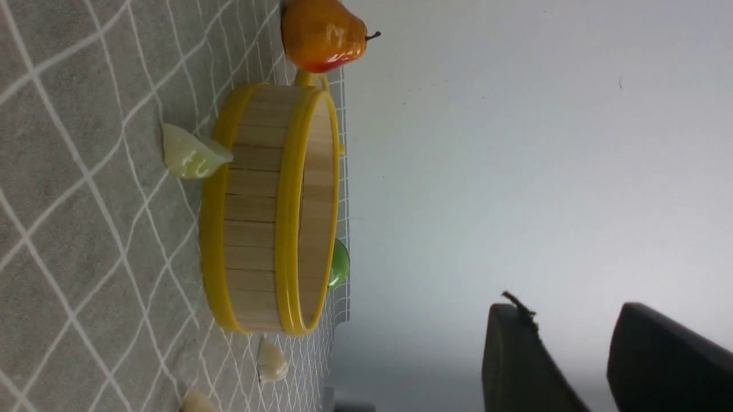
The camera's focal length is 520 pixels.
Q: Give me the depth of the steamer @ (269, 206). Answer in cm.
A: 36.8 centimeters
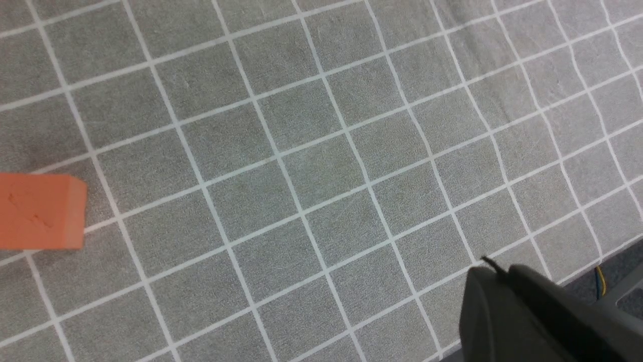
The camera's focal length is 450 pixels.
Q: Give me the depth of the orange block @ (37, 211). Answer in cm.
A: 21.3 centimeters
